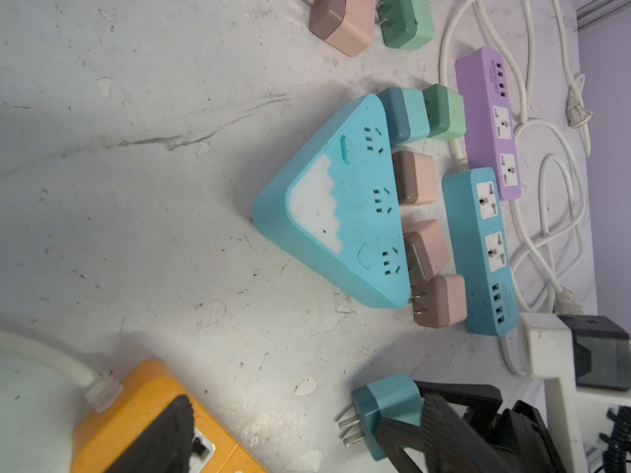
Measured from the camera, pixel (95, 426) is 13.5 centimeters away.
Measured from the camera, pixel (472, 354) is 33.5 centimeters away.
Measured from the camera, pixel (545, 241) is 43.0 centimeters away.
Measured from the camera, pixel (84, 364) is 14.6 centimeters away.
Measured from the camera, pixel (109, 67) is 16.8 centimeters away.
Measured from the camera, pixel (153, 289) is 17.1 centimeters away.
